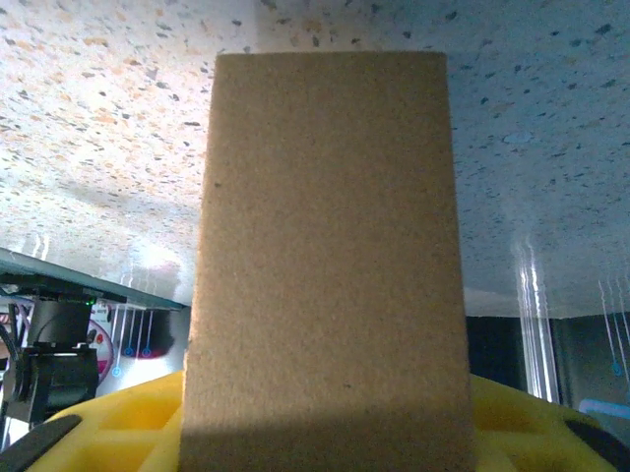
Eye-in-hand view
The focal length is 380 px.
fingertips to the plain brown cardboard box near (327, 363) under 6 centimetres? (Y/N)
Y.
